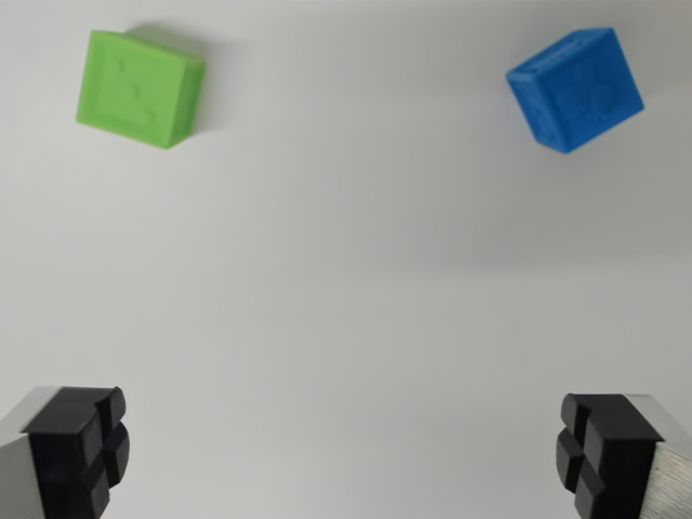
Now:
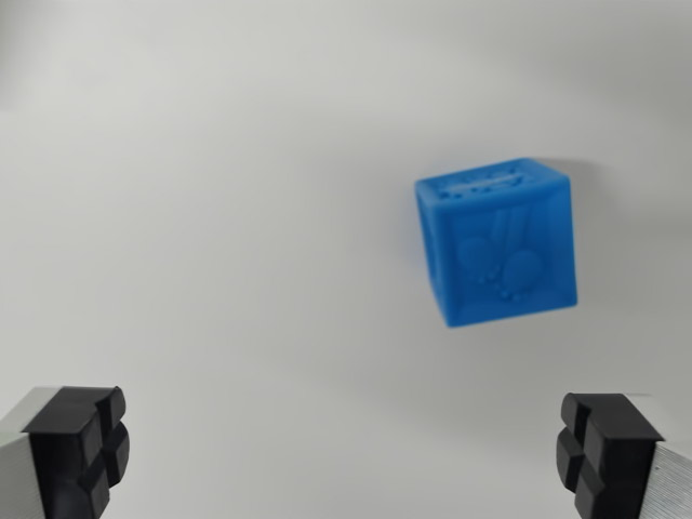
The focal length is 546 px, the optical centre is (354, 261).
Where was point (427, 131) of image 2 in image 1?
[504, 37]
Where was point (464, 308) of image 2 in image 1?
[572, 136]
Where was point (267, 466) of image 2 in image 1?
[462, 309]
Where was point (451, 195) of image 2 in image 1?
[538, 68]
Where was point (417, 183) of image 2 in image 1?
[508, 74]
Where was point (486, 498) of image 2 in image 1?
[622, 284]
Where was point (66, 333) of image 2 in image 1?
[309, 259]
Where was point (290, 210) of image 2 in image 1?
[428, 125]
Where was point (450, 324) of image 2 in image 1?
[567, 150]
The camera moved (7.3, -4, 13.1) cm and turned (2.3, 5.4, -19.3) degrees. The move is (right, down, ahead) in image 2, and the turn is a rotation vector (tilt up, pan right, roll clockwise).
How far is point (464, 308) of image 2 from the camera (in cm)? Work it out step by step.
In image 1: (572, 136)
Lens distortion: small
Without the rotation = (572, 136) rotated by (-2.3, -5.4, 19.3) degrees = (538, 230)
Disparity in y = 230 - 308 = -78 px
Pixels from centre = 230 - 261 = -31 px
Depth = (focal length × move down - pixels from centre × move ahead) / disparity = (546 × (-4) - (-31) × 13.1) / (-78) = (-2184 - (-406.1)) / (-78) = -1777.9 / (-78) = 22.8 cm
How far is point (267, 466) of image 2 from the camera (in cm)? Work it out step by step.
In image 1: (462, 309)
Lens distortion: small
Without the rotation = (462, 309) rotated by (-2.3, -5.4, 19.3) degrees = (385, 354)
Disparity in x = 385 - 267 = 118 px
Pixels from centre = 385 - 354 = 31 px
Depth = (focal length × move right - pixels from centre × move ahead) / disparity = (546 × 7.3 - 31 × 13.1) / 118 = (3985.8 - 406.1) / 118 = 3579.7 / 118 = 30.3 cm
